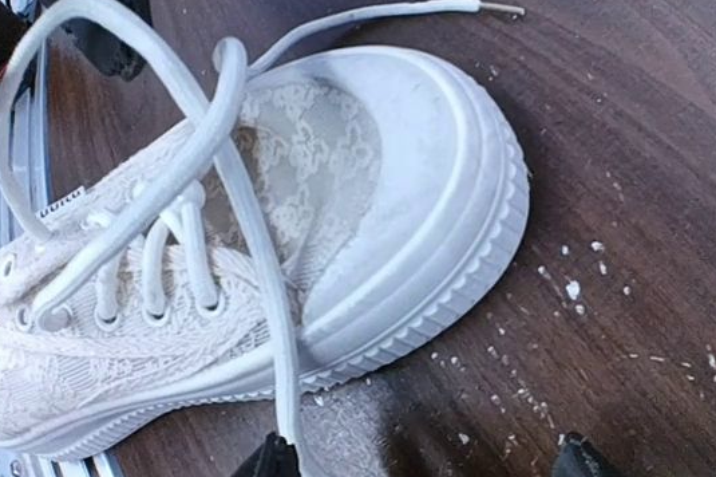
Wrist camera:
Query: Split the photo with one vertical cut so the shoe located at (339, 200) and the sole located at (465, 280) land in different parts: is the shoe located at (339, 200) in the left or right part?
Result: left
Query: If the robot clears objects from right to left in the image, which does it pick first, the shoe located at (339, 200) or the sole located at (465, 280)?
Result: the sole
